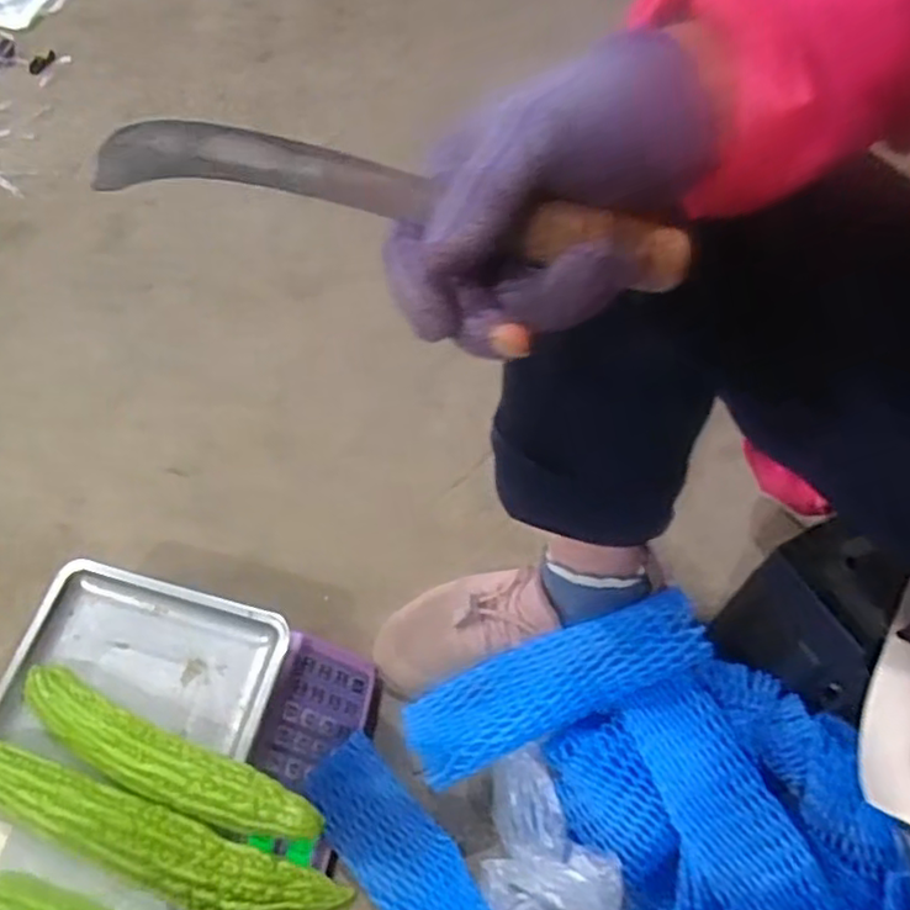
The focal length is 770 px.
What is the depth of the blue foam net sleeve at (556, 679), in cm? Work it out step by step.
Opposite edges: (408, 750), (693, 613)
Actual span parallel to the image plane ~ 24.3 cm
Apparent span = sqrt((693 - 408)**2 + (750 - 613)**2) = 316 px
Depth = focal length * actual span / apparent span = 770 * 24.3 / 316 = 59.2 cm
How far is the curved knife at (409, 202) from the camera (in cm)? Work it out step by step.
Opposite edges: (100, 146), (691, 255)
Actual span parallel to the image plane ~ 20.1 cm
Apparent span = sqrt((691 - 100)**2 + (255 - 146)**2) = 601 px
Depth = focal length * actual span / apparent span = 770 * 20.1 / 601 = 25.8 cm
